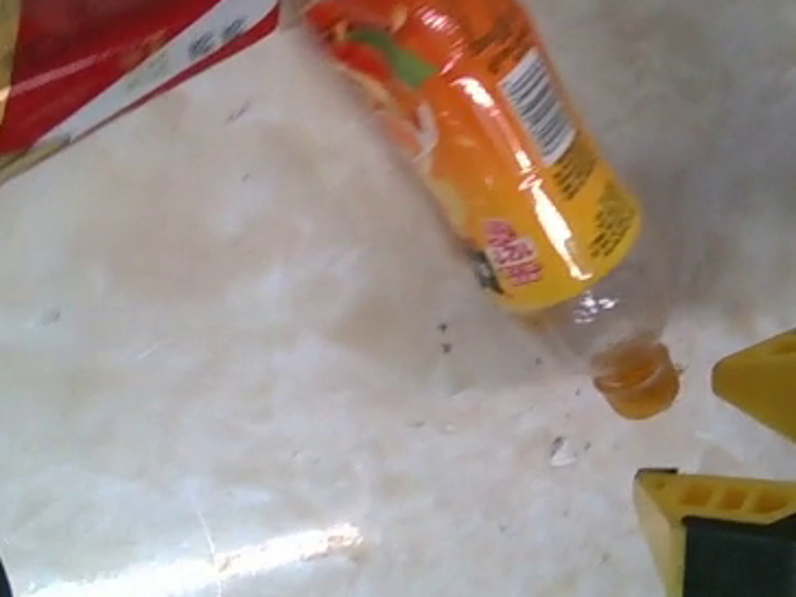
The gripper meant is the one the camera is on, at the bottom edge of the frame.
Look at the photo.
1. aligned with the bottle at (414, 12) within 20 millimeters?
No
